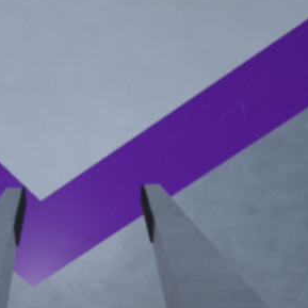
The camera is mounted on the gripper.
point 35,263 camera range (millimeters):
301
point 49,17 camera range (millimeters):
209
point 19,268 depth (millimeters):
300
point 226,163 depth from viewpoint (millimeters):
1104
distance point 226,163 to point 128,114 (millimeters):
880
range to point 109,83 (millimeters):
237
